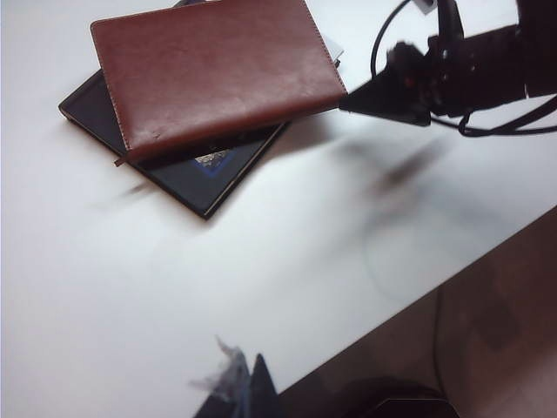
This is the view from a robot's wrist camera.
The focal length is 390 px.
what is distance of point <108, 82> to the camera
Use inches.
Point <108, 82> sits about 14.4 inches away.
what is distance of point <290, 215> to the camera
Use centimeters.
Around 39.6 centimeters.
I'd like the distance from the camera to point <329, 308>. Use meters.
Looks like 0.371 meters.
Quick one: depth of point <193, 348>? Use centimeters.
About 34.6 centimeters from the camera.
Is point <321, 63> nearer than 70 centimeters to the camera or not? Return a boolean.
true
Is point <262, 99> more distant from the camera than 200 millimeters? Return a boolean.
true
